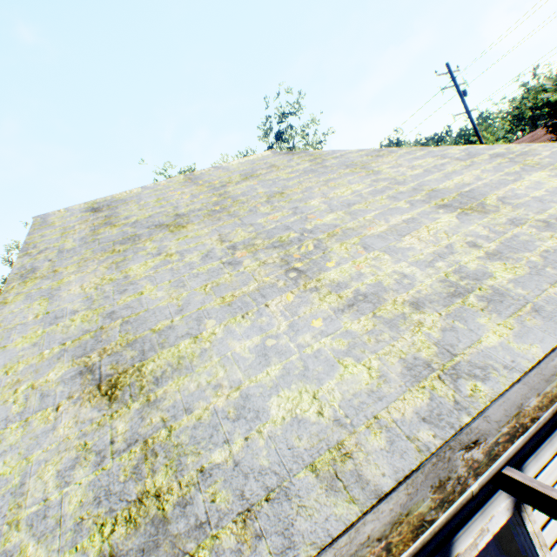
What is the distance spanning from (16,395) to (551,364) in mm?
4211

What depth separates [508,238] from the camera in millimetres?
3109

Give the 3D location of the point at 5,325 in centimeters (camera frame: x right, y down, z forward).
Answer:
(-298, 52, 304)

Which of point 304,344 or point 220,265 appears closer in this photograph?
point 304,344

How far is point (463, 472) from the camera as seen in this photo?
1.64 m

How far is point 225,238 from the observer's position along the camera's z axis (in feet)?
13.0

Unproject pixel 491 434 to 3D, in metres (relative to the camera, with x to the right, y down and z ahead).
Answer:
(1.36, 1.00, 1.78)

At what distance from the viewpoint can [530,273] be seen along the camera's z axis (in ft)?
8.65

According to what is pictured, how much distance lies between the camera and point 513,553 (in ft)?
7.97

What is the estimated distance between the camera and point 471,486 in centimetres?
143

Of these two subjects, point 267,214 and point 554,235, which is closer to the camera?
point 554,235

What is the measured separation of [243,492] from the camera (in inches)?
61.9

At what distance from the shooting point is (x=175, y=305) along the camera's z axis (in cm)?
294

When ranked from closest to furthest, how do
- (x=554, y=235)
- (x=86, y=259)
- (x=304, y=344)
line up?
(x=304, y=344) → (x=554, y=235) → (x=86, y=259)

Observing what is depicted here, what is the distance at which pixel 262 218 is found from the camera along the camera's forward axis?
14.2 feet

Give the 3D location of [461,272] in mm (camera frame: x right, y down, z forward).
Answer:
(1822, -56, 2770)

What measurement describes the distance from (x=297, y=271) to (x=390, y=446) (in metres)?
1.88

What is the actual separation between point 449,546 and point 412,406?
0.99m

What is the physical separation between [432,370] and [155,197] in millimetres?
5730

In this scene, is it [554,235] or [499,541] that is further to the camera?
[554,235]

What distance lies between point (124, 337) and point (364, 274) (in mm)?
2468

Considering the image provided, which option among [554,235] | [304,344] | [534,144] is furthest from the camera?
[534,144]

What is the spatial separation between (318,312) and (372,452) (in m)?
1.21
